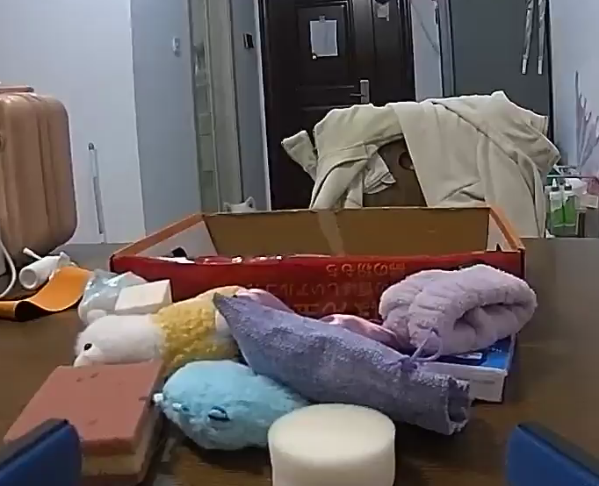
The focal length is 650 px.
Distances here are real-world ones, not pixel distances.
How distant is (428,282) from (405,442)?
0.107m

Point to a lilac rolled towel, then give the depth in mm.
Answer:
(458, 310), 376 mm

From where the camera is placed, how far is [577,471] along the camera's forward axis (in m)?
0.103

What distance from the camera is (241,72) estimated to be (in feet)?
15.354

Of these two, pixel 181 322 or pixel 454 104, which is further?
pixel 454 104

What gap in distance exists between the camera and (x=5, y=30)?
302.5cm

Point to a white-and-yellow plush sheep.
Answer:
[155,332]

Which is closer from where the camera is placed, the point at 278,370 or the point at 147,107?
the point at 278,370

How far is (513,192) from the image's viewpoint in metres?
1.283

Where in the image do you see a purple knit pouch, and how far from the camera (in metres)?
(339, 368), 0.318 metres

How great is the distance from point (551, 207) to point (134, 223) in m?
1.938

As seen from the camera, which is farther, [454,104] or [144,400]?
[454,104]

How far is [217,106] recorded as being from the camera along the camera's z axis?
4.410 metres

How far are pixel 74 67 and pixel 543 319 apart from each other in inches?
116.20

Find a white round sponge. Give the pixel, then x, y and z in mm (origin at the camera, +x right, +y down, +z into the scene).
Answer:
[335,457], at (16, 93, 274)

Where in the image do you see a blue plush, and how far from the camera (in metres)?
(229, 404), 0.324 metres

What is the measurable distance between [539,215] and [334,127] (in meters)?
0.479

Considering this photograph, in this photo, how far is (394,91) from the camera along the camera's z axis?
4884mm

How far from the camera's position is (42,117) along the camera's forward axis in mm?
832

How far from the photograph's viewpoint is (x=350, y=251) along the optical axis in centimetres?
70.9

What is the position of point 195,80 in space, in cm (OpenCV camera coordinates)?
(-62.8, -98.9, 384.4)

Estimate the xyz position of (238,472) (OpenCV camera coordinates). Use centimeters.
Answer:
(-3.1, 11.7, 31.7)

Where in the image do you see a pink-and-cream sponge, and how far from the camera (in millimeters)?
[97, 416], 318 millimeters
